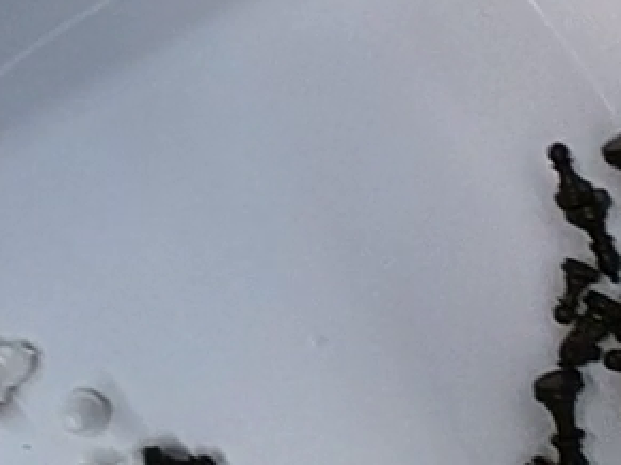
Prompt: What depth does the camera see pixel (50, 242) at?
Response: 23.9 cm.

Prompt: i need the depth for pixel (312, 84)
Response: I'd say 26.4 cm.

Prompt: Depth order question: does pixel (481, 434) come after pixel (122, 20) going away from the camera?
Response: Yes

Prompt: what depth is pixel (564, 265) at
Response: About 27.2 cm.

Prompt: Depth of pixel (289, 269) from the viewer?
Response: 25.4 cm.

